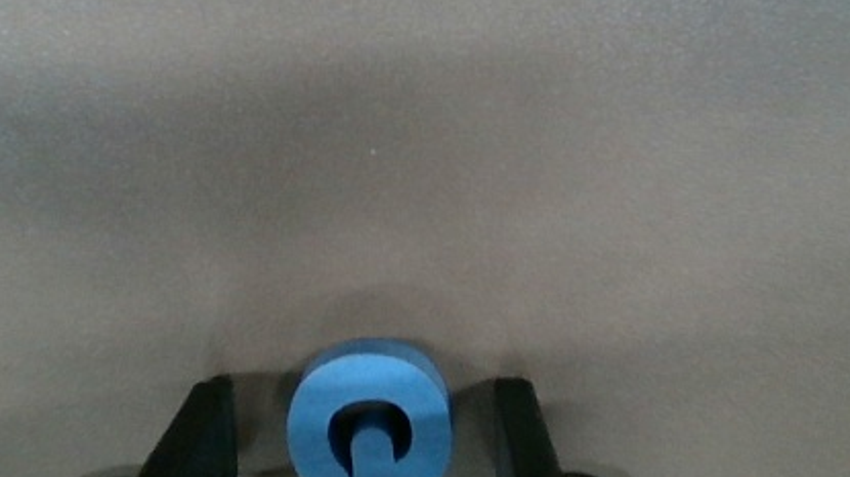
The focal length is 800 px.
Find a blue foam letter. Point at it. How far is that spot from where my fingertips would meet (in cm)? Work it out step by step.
Where the fingertips would meet: pixel (362, 418), depth ≈ 16.4 cm
Blue foam letter: pixel (379, 377), depth ≈ 14.5 cm
Forward = object depth − fingertip depth = 14.5 − 16.4 = -1.9 cm
Right of the fingertips ≈ 0.4 cm
Down from the fingertips ≈ -1.4 cm
Straight-line distance = √(forward² + right² + down²) = √((-1.9)² + 0.4² + (-1.4)²) = 2.4 cm
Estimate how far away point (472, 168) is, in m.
0.147
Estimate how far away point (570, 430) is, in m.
0.154
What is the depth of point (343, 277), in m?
0.151
